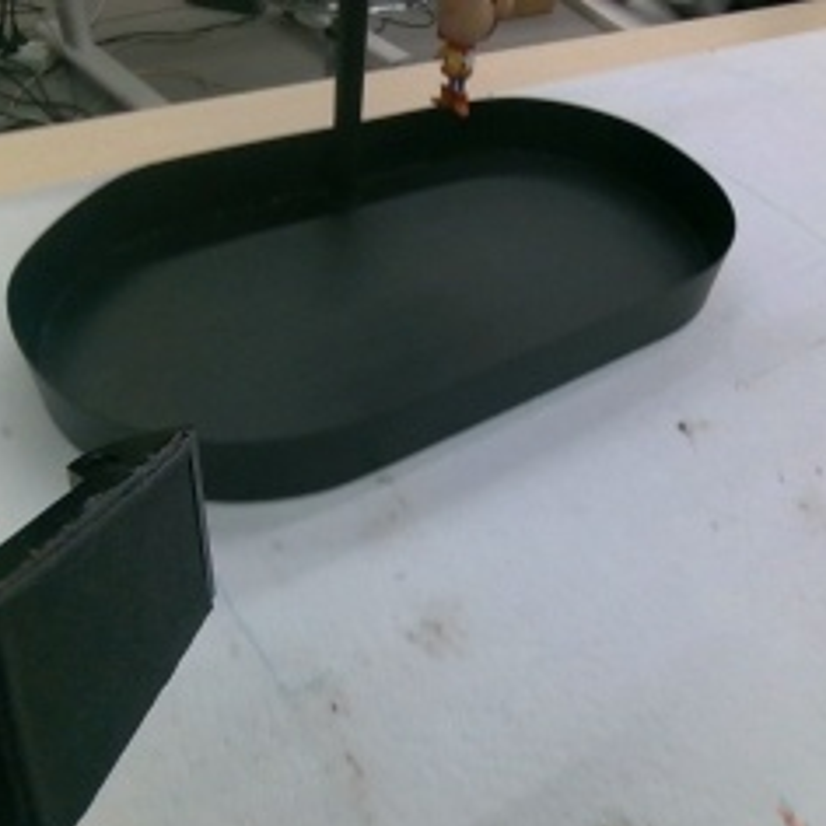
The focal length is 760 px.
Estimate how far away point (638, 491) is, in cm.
26.4
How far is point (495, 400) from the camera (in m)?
0.268
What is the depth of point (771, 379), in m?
0.313
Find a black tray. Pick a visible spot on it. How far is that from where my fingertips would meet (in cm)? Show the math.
Where the fingertips would meet: pixel (548, 470), depth ≈ 11.4 cm
Black tray: pixel (316, 292), depth ≈ 30.7 cm
Forward = object depth - fingertip depth = 30.7 - 11.4 = 19.3 cm
Right of the fingertips ≈ -7.7 cm
Down from the fingertips ≈ -5.9 cm
Straight-line distance = √(forward² + right² + down²) = √(19.3² + (-7.7)² + (-5.9)²) = 21.6 cm
